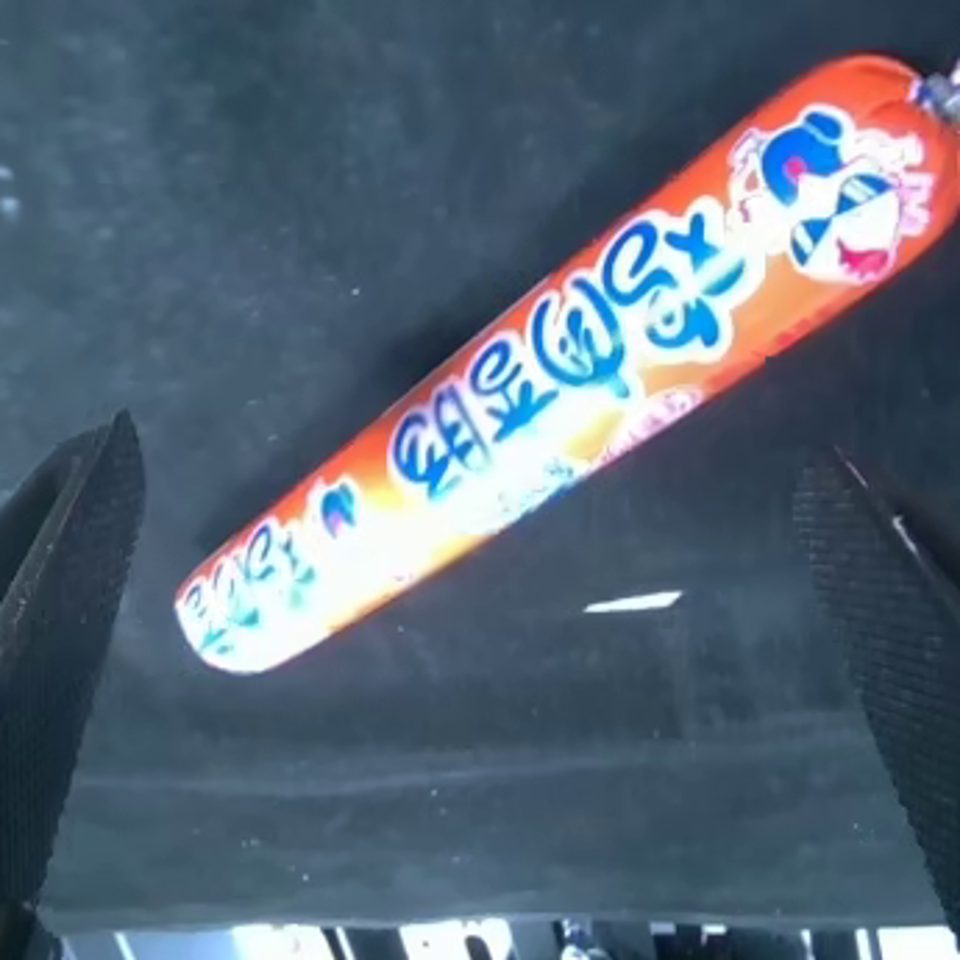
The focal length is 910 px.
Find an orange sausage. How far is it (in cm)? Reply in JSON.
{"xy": [819, 196], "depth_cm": 10.5}
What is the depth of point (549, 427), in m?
0.132
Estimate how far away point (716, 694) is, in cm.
22.1
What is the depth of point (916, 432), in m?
0.155
